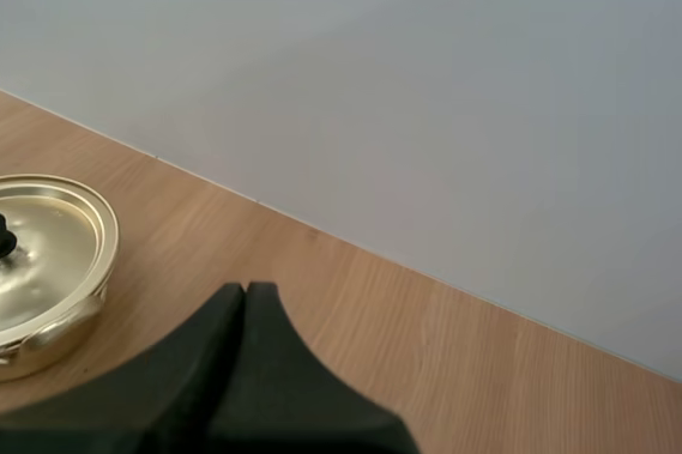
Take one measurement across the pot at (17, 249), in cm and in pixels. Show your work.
Real span: about 16.3 cm
Opposite edges: (16, 175), (16, 377)
Apparent span = 377 - 175 = 202 px
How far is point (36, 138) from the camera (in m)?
0.55
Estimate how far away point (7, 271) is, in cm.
32.1
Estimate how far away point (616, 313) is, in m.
0.39
